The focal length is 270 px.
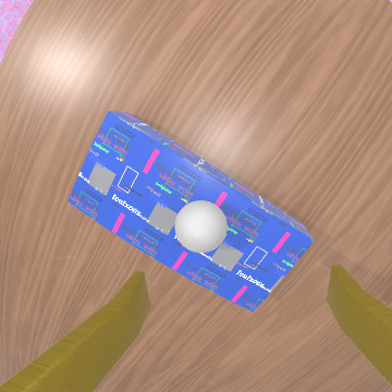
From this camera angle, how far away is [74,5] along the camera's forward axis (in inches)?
8.79

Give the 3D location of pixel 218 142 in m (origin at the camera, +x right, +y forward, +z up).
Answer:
(0.020, 0.245, 0.050)

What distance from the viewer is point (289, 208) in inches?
9.96

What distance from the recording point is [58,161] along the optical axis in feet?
0.891

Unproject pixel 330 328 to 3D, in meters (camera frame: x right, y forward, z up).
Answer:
(0.171, 0.288, -0.175)

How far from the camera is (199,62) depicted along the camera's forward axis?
0.746 feet

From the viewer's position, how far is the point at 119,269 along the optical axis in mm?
297

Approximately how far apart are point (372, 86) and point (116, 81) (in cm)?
25.7

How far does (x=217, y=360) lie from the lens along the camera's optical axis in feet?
1.054

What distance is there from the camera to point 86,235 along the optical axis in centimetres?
29.1

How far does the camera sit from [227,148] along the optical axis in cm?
24.6

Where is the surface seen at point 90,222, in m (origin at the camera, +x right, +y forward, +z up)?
(-0.120, 0.286, -0.030)

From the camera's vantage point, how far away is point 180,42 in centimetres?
22.4

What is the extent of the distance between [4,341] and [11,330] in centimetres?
6.6

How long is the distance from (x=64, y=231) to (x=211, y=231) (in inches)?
8.00

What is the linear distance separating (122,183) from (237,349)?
257 millimetres
